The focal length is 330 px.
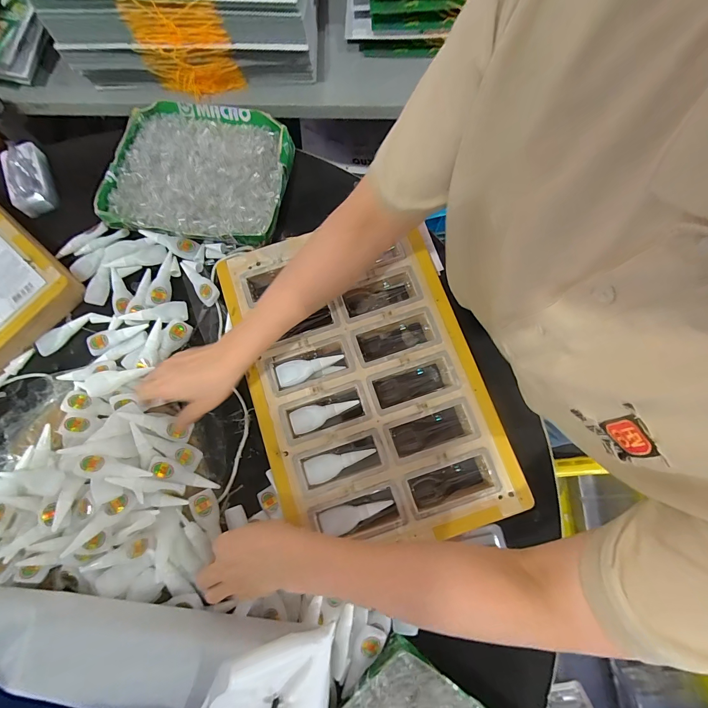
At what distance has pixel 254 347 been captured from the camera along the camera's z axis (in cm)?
35.1

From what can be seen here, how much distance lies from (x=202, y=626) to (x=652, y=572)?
381 mm

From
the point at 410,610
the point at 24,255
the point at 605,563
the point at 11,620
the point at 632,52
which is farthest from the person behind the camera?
the point at 24,255

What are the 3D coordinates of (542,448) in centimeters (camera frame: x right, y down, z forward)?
(24.1, 12.2, 43.0)

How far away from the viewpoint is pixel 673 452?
0.195 meters

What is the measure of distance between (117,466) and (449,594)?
37.3cm

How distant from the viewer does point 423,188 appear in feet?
0.904

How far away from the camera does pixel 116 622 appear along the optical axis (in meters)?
0.316

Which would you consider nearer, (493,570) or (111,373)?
(493,570)

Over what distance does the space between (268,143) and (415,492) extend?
1.743 feet

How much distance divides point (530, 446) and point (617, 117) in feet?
1.189

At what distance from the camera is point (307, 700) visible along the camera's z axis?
0.289m

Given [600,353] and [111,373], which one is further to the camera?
[111,373]

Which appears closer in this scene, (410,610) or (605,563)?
(605,563)

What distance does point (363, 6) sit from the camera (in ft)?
1.638

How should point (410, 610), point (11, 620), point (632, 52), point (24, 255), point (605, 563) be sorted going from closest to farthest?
point (632, 52), point (605, 563), point (410, 610), point (11, 620), point (24, 255)

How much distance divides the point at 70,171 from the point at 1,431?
0.413 meters

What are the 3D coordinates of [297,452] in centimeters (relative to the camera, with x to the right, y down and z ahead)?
(-6.6, 11.6, 38.8)

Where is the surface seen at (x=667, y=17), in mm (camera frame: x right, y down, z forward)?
(125, -134, 142)

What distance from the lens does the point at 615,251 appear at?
184mm

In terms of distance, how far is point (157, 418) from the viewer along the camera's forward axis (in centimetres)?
40.9

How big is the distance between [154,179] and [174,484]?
0.432m

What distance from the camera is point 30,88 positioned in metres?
0.555
